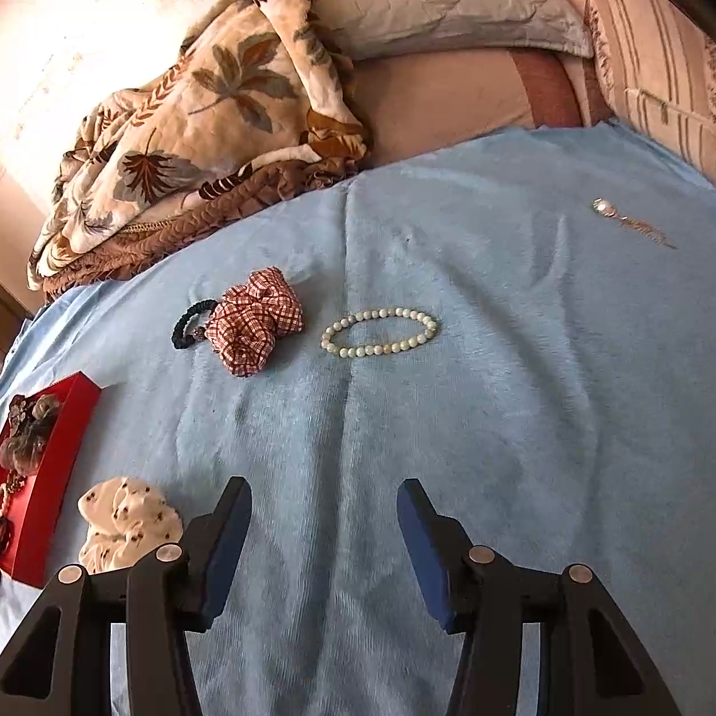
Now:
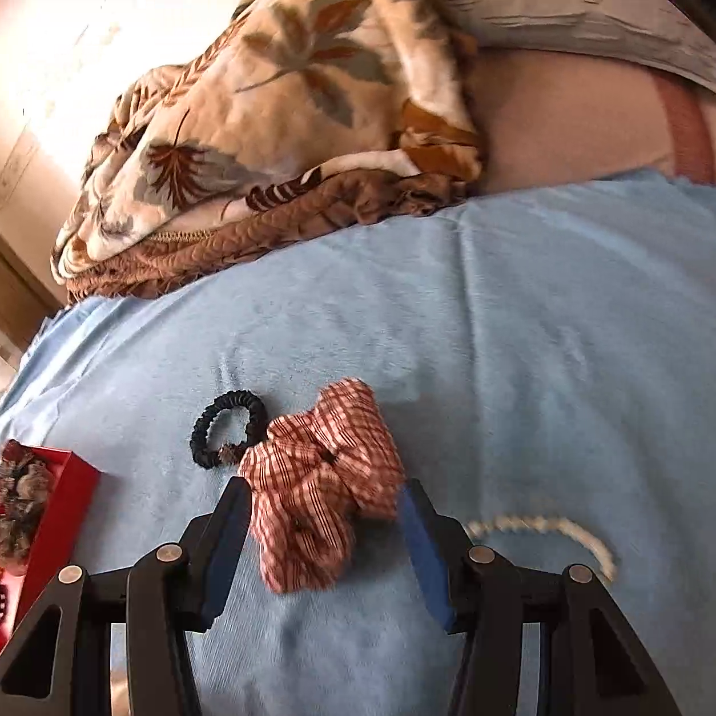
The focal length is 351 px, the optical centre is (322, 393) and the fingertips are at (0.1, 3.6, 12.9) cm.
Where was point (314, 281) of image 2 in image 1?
[250, 237]
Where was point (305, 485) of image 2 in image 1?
[244, 313]
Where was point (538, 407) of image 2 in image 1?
[383, 265]
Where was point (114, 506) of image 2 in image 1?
[114, 404]
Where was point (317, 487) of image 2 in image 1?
[251, 313]
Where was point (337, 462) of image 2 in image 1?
[261, 301]
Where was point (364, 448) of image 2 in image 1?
[276, 291]
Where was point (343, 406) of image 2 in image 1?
[264, 276]
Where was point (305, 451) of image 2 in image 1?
[243, 300]
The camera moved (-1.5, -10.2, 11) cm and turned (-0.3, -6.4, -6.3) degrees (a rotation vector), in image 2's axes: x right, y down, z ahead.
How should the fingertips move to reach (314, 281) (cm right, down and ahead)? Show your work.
Match in image 1: (250, 237)
Lens distortion: too large to triangulate
Depth ~ 28.8 cm
Right of the camera ~ -0.7 cm
Down from the camera ~ -9.5 cm
Offset = (right, down, depth) - fingertips = (-0.7, -9.5, 28.8) - (0.1, 3.6, 12.9) = (-0.8, -13.1, 15.9) cm
Between the fingers? no
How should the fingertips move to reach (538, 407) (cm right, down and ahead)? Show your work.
Match in image 1: (383, 265)
Lens distortion: too large to triangulate
Depth ~ 14.3 cm
Right of the camera ~ 10.2 cm
Down from the camera ~ 0.7 cm
Offset = (right, down, depth) - fingertips = (10.2, 0.7, 14.3) - (0.1, 3.6, 12.9) = (10.1, -2.9, 1.4) cm
Between the fingers? no
